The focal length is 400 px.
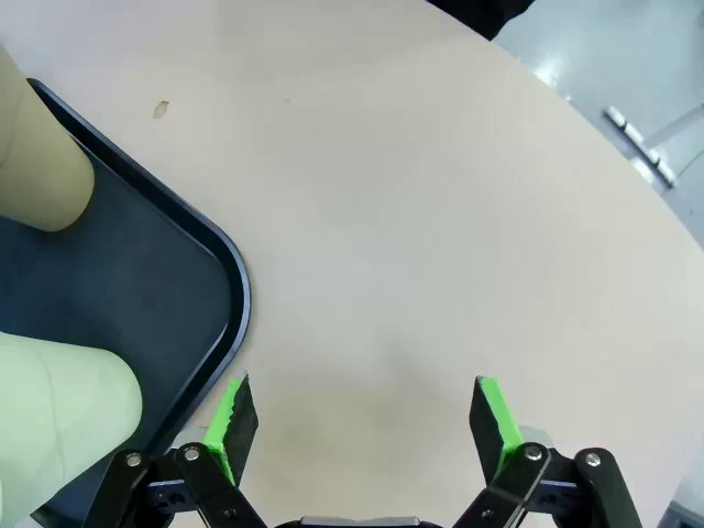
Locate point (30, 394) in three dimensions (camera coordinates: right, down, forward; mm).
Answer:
(-117, 43, 105)

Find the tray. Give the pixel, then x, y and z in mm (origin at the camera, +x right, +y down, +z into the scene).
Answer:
[165,274], at (-122, 0, 239)

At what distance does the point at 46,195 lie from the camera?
192 millimetres

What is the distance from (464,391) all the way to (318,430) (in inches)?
3.94

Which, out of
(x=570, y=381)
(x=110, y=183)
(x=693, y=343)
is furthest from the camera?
(x=693, y=343)

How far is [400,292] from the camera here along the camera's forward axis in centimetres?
25.9

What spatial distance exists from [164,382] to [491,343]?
8.59 inches

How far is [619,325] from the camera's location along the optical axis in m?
0.279

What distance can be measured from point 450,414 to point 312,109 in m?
0.234

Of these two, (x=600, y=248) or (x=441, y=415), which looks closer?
(x=441, y=415)

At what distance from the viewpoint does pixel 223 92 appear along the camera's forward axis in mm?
267

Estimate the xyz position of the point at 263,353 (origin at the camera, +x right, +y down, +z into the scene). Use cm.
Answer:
(-5.7, 4.9, 24.2)

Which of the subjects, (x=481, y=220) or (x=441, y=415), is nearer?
(x=441, y=415)

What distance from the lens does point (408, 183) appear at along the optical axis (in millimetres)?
273

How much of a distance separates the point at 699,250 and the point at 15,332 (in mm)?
626

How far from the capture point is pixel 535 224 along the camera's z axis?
0.281m

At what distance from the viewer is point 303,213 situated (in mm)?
259

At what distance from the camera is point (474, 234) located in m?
0.273
